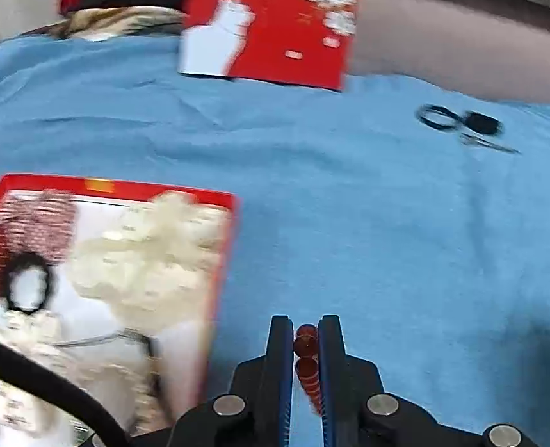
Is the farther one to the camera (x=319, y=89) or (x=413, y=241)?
(x=319, y=89)

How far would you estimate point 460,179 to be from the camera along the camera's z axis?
39.3 cm

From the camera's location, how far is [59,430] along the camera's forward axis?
20.9 cm

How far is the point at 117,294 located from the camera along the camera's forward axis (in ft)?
0.858

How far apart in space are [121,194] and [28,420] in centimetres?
21.7

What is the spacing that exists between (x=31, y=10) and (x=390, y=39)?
1.040 m

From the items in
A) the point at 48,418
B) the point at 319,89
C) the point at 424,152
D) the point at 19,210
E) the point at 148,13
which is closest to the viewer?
the point at 48,418

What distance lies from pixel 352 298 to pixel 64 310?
227 millimetres

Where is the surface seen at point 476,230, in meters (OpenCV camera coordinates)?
(0.193, 0.006, 0.344)

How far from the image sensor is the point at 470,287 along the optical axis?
0.993 feet

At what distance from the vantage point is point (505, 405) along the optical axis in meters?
0.230

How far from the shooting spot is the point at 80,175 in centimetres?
38.4

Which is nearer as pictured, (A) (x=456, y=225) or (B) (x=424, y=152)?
(A) (x=456, y=225)

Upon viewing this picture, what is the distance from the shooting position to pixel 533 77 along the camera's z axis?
52.9cm

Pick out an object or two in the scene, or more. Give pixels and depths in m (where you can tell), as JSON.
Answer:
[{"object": "red bead bracelet", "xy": [307, 367]}, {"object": "red box", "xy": [200, 341], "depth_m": 0.262}]

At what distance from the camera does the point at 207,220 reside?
0.306m

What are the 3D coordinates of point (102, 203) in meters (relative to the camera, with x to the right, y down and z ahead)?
(-0.164, -0.019, 0.348)

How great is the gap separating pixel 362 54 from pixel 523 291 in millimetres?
444
